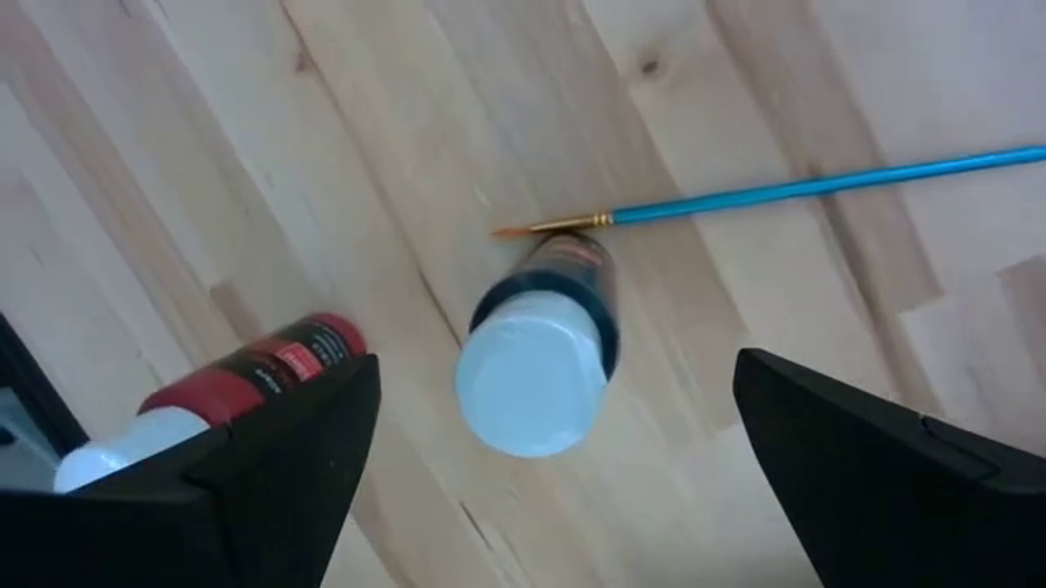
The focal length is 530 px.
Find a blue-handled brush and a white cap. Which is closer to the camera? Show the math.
Blue-handled brush: pixel (736, 198), depth ≈ 17.2 cm
White cap: pixel (531, 376), depth ≈ 9.2 cm
Depths: 9.2 < 17.2
Closer: white cap
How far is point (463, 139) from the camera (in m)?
0.183
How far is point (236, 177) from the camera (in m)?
0.199
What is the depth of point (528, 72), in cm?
17.5
